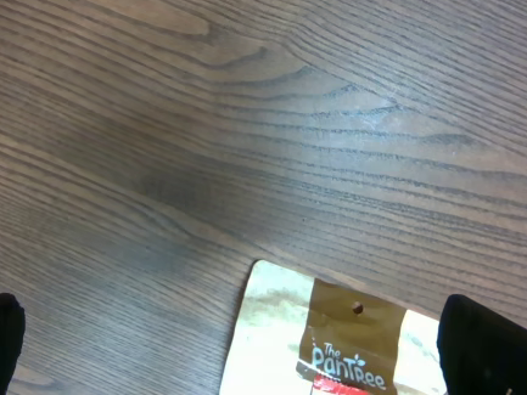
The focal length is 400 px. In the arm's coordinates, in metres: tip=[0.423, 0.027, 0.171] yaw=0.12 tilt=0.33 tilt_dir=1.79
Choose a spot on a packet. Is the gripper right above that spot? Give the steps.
Packet: at (328, 340)
Spot straight below the gripper: (233, 195)
Offset right in the image ≈ 0.065 m
Offset up in the image ≈ -0.094 m
Image right, in the arm's axes = (cos(yaw), sin(yaw)) = (cos(0.12), sin(0.12)) = (0.993, 0.120)
Image up, in the arm's axes = (-sin(yaw), cos(yaw)) = (-0.120, 0.993)
Move = offset right · image right + offset up · image up = 0.065 · (0.993, 0.120) + (-0.094) · (-0.120, 0.993) = (0.076, -0.086) m
Target = tip + move = (0.423, 0.027) + (0.076, -0.086) = (0.499, -0.059) m
Distance to move = √(0.076² + (-0.086)²) = 0.115 m
Lined up (within 0.02 m)? 0.115 ≥ 0.02, so no
